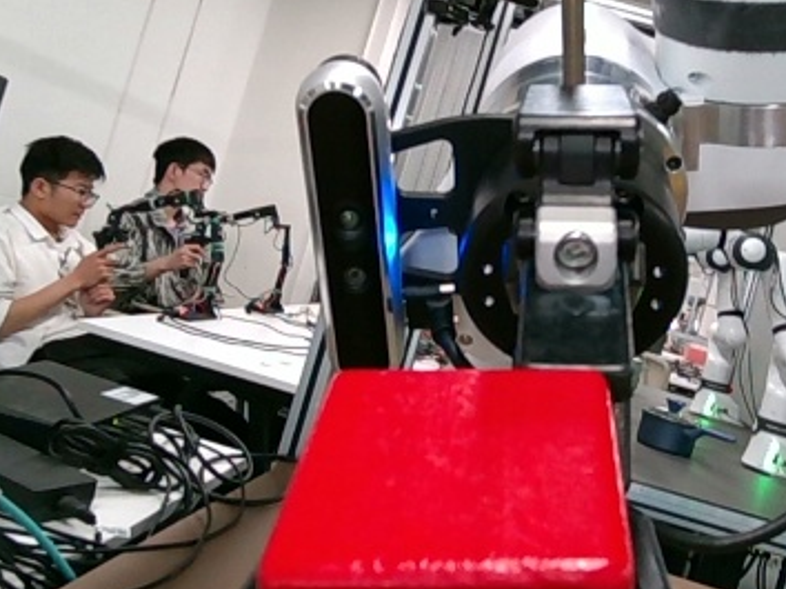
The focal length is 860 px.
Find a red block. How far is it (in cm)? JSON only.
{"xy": [447, 581], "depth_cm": 10.7}
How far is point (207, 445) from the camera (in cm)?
115.6
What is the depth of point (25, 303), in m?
2.357
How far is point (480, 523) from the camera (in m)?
0.114
